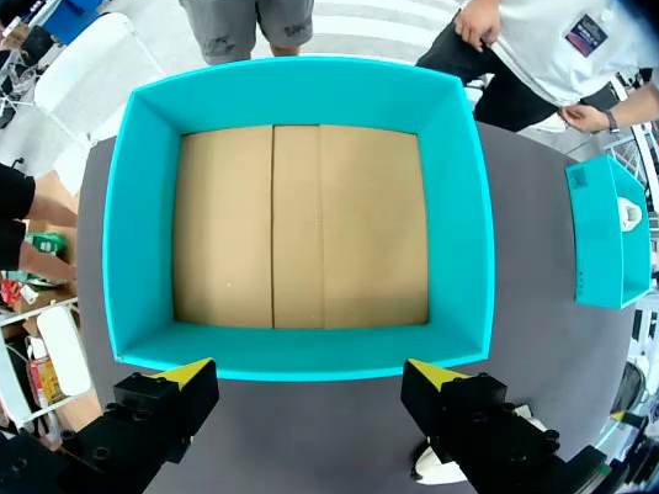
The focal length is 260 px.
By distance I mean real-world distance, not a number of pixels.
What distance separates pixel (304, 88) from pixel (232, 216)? About 18.7 cm, straight-line.
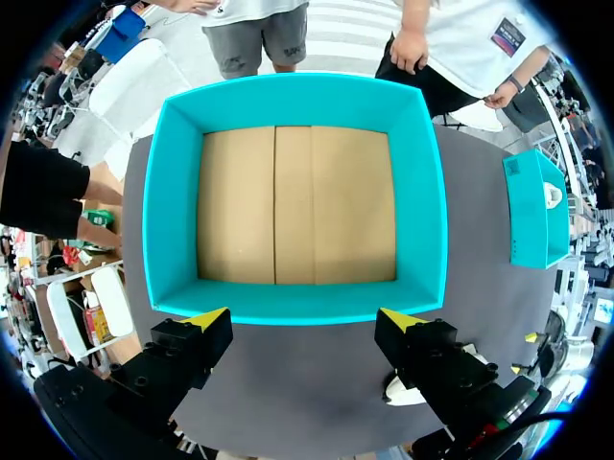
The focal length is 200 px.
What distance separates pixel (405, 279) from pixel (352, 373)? About 22.7 cm, straight-line.
